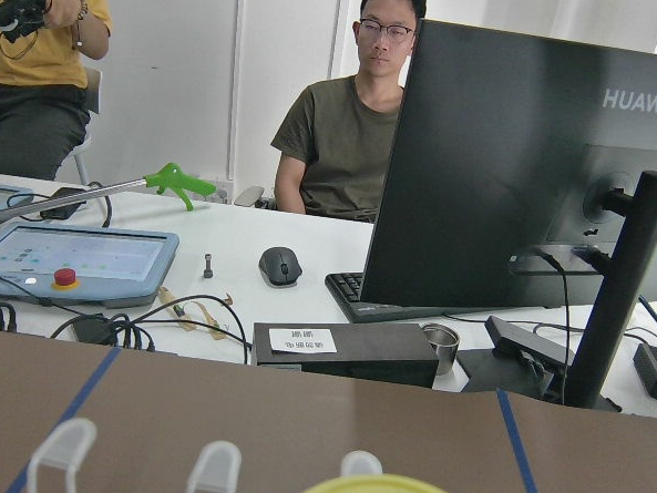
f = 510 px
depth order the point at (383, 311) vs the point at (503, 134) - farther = point at (383, 311)
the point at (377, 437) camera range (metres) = 0.463
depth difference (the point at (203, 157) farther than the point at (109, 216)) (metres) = 1.402
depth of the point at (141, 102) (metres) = 2.313
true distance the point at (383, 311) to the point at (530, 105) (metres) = 0.411
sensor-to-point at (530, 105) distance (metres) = 0.519
